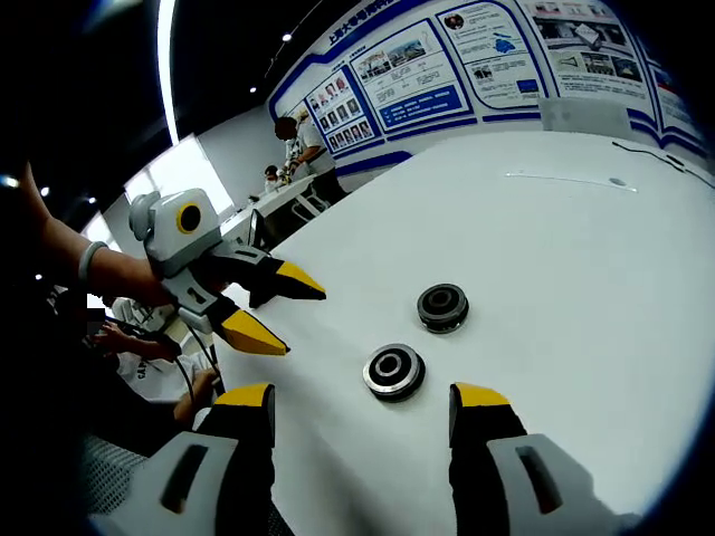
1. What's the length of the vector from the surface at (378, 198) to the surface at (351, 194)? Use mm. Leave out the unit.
160
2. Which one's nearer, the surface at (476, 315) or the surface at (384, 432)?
surface at (384, 432)
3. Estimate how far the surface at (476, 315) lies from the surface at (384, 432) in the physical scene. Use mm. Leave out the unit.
118
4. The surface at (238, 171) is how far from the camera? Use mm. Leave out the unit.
3496
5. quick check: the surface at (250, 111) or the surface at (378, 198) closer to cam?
surface at (378, 198)
